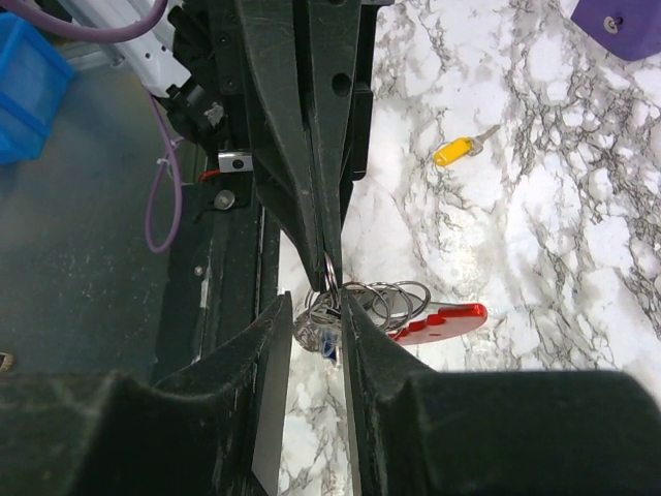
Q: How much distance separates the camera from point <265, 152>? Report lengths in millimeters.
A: Around 191 millimeters.
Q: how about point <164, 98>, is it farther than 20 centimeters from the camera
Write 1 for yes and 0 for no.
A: 1
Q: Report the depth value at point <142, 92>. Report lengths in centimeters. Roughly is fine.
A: Around 68 centimeters.
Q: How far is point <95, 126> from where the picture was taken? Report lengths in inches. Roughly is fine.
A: Around 27 inches.
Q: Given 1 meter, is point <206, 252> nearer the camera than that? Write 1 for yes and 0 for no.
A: 1
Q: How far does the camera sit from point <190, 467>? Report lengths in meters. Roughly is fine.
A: Around 0.05 meters.
